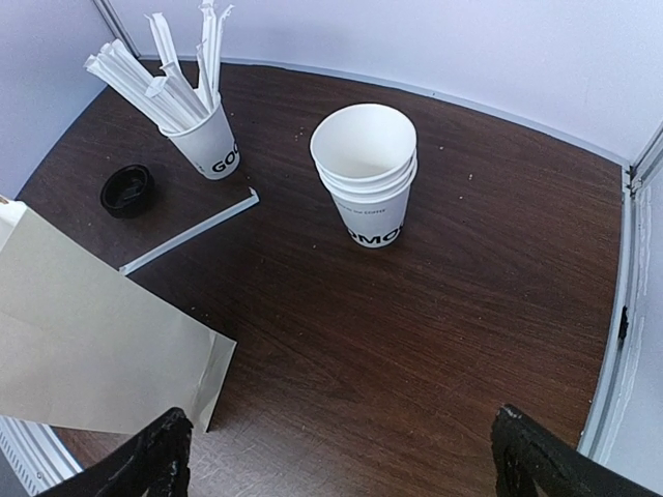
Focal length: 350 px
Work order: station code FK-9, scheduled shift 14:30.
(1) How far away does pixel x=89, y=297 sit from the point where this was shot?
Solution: 17.6 centimetres
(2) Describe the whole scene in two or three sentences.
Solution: A dark wood-grain surface bordered by pale panels holds a stack of white paper cups, another cup full of white wrapped straws, and a small round black item. One straw lies loose on the surface, and a plain off-white paper or card object stands at the left. Two black gripper fingers reach in from the bottom edge.
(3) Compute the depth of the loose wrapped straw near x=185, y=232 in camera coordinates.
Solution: 44.1 centimetres
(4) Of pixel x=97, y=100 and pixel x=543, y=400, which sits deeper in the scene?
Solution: pixel x=97, y=100
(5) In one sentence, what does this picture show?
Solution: It shows a gripper's view of a dark wooden-looking tabletop with white paper cups, wrapped straws, a small black round object and an off-white paper-like item.
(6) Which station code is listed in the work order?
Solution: FK-9
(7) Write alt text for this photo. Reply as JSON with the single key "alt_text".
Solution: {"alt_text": "White paper cups, one filled with wrapped straws, on a dark wood-grain table with black gripper fingers at the bottom edge."}
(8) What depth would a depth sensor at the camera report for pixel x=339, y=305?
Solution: 36.6 centimetres
